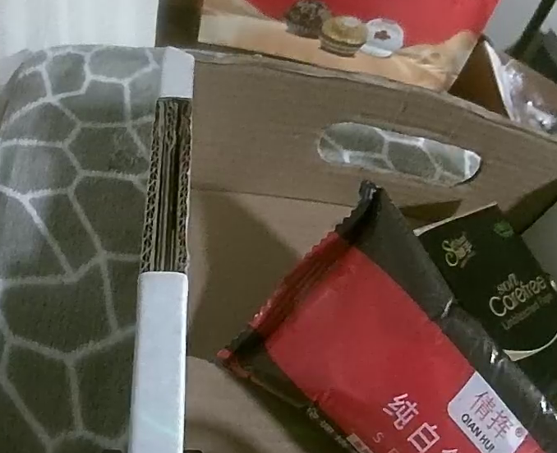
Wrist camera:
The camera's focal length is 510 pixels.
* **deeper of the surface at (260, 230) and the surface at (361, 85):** the surface at (260, 230)
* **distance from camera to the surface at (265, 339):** 13 centimeters
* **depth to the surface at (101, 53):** 23 centimeters
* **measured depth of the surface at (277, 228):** 19 centimeters
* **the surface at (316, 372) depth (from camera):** 12 centimeters
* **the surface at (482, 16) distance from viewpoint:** 54 centimeters
